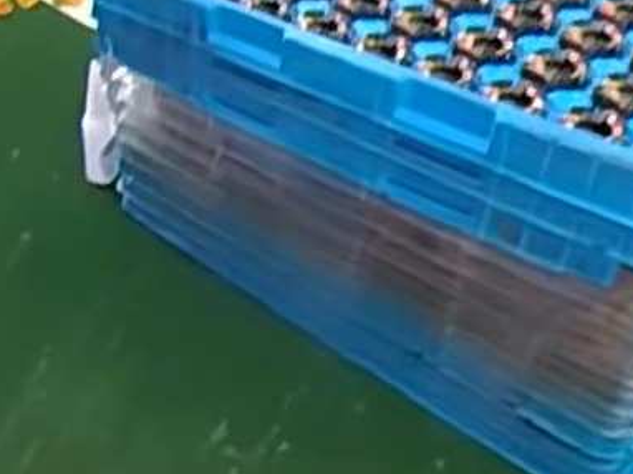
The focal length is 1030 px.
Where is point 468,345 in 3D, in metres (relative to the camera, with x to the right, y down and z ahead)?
(0.078, 0.057, 0.548)

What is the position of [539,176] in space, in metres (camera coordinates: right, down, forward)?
(0.097, -0.027, 0.466)

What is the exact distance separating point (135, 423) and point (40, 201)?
0.764ft

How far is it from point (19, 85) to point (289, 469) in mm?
473

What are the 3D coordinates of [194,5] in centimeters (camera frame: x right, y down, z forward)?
(-6.6, -12.4, 54.7)

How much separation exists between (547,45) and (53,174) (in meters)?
0.386

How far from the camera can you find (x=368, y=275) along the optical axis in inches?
22.76

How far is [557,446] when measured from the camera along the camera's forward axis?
53.4 cm

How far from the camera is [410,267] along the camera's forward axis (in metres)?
0.556

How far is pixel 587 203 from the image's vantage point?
0.455 meters

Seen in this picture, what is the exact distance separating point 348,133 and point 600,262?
138mm

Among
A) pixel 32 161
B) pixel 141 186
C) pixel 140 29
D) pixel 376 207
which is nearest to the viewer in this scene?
pixel 376 207

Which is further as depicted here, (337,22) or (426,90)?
(337,22)

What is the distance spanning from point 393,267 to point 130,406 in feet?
0.549

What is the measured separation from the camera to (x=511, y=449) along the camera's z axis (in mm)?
555

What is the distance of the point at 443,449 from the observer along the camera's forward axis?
0.563m

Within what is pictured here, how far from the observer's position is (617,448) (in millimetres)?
519

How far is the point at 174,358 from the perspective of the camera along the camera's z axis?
608mm

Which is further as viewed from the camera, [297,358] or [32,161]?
[32,161]

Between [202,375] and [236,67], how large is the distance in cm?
18.0

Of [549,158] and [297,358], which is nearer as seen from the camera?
[549,158]

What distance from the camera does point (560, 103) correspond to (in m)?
0.496

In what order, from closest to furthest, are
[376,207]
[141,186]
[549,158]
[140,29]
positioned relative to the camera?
[549,158] → [376,207] → [140,29] → [141,186]
